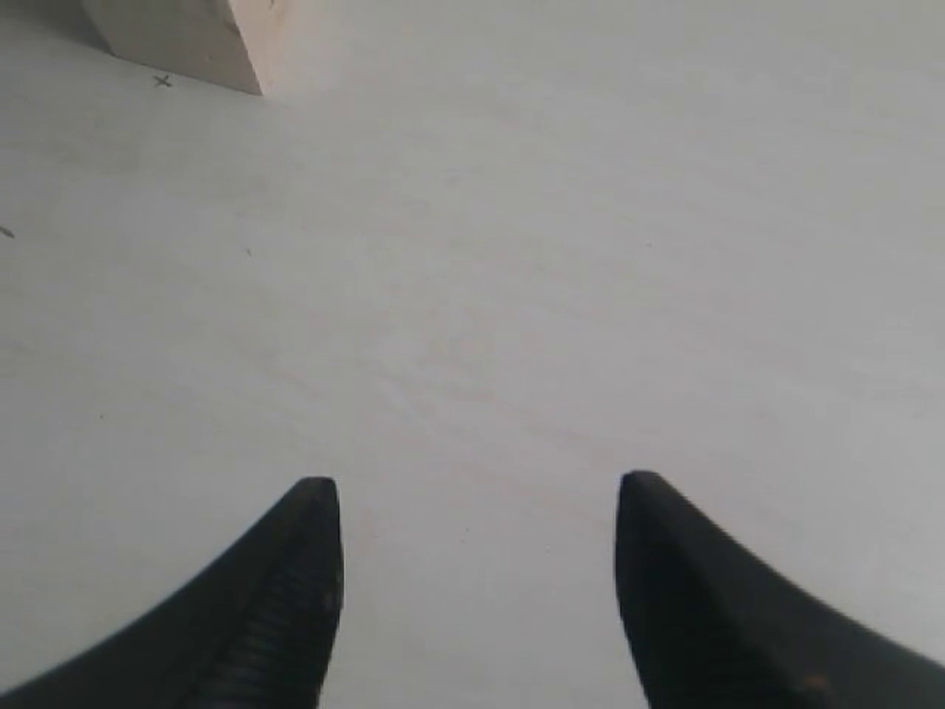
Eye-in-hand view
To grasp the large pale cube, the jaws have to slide left.
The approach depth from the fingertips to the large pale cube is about twenty-six centimetres.
